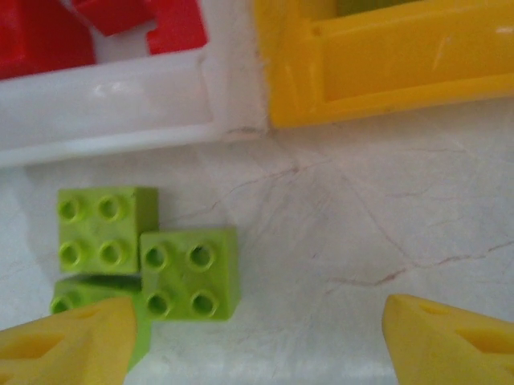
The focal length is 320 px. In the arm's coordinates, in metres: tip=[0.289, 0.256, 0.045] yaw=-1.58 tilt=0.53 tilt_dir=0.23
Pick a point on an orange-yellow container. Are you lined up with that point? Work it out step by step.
Orange-yellow container: at (423, 52)
Spot straight below the gripper: (269, 286)
Gap right in the image: about 0.044 m
Gap up in the image: about 0.069 m
Image right, in the arm's axes = (cos(yaw), sin(yaw)) = (cos(-1.58), sin(-1.58)) = (-0.009, -1.000)
Image up, in the arm's axes = (-sin(yaw), cos(yaw)) = (1.000, -0.009)
Move = gap right * image right + gap up * image up = 0.044 * (-0.009, -1.000) + 0.069 * (1.000, -0.009) = (0.069, -0.045) m
New position = tip + move = (0.289, 0.256) + (0.069, -0.045) = (0.358, 0.211) m
Length of the move = sqrt(0.069^2 + (-0.045)^2) = 0.082 m
Lined up (within 0.02 m)? 0.082 >= 0.02, so no
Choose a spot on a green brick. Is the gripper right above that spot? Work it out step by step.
Green brick: at (102, 220)
Spot straight below the gripper: (269, 286)
Gap right in the image: about -0.058 m
Gap up in the image: about 0.027 m
Image right, in the arm's axes = (cos(yaw), sin(yaw)) = (cos(-1.58), sin(-1.58)) = (-0.009, -1.000)
Image up, in the arm's axes = (-sin(yaw), cos(yaw)) = (1.000, -0.009)
Move = gap right * image right + gap up * image up = -0.058 * (-0.009, -1.000) + 0.027 * (1.000, -0.009) = (0.028, 0.058) m
New position = tip + move = (0.289, 0.256) + (0.028, 0.058) = (0.317, 0.314) m
Length of the move = sqrt(0.028^2 + 0.058^2) = 0.064 m
Lined up (within 0.02 m)? 0.064 >= 0.02, so no
